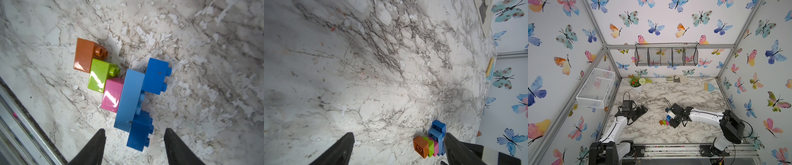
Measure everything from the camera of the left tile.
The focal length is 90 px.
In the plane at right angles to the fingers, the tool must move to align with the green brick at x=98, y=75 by 0.038 m left and 0.048 m up.
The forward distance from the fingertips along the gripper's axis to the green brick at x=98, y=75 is 0.031 m.
